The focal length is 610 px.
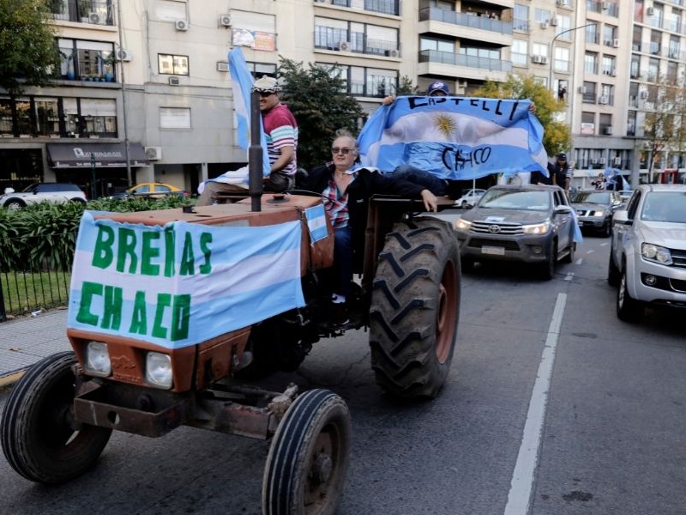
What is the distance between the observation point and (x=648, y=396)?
535cm

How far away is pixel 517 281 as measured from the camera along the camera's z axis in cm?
1109

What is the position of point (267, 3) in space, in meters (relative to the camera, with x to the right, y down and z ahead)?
(-4.42, -14.84, 35.89)

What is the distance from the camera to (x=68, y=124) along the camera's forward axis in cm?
3247

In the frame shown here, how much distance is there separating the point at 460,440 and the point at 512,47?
49.3 meters

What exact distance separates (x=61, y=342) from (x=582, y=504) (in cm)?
539

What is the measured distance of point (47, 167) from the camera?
105 ft

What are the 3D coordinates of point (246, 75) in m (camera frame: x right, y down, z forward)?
(-0.64, -1.20, 4.07)

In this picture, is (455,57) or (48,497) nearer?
(48,497)

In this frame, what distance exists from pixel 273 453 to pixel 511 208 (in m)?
9.99

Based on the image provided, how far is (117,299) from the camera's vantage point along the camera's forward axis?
3077 mm

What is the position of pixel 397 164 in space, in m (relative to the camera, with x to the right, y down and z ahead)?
(0.70, -1.19, 7.76)

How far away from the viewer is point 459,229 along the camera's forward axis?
37.8 feet

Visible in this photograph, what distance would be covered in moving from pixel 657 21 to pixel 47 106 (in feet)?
191

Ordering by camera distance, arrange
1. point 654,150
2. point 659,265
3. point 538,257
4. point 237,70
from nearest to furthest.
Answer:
point 237,70, point 659,265, point 538,257, point 654,150

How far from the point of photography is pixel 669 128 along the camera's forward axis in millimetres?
53722

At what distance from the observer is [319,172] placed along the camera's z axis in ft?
16.1

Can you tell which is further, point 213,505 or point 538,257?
point 538,257

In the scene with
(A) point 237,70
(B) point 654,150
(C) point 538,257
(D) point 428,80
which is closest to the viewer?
(A) point 237,70

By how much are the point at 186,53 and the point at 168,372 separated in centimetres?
3422

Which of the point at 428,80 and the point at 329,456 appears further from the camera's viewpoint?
the point at 428,80

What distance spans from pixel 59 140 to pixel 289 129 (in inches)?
1223

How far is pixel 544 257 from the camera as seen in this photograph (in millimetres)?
10924
